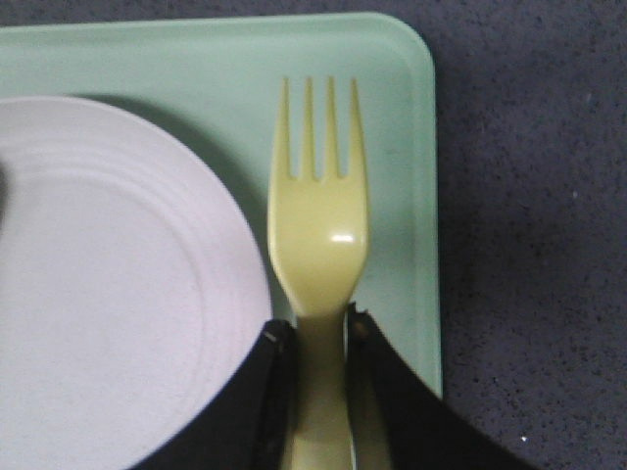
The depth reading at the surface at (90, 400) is 24.2 centimeters.
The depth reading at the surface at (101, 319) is 24.5 centimeters.
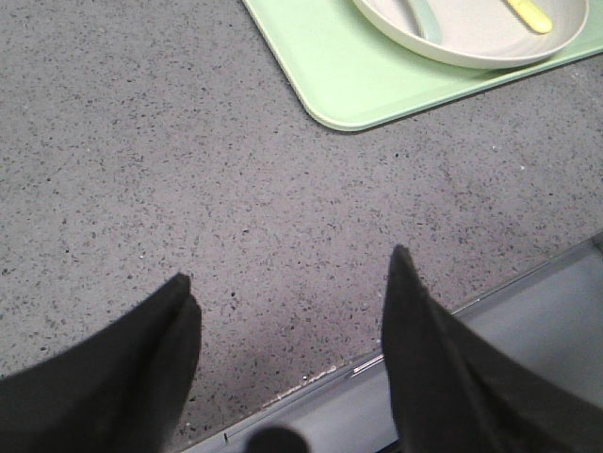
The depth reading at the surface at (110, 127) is 31.9 centimeters.
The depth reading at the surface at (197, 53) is 36.2 centimeters.
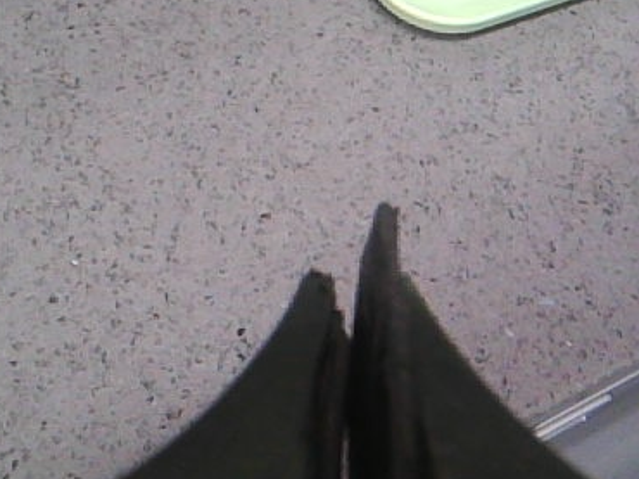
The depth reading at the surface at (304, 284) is 12.0 centimeters.
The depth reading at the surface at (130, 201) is 29.6 centimeters.
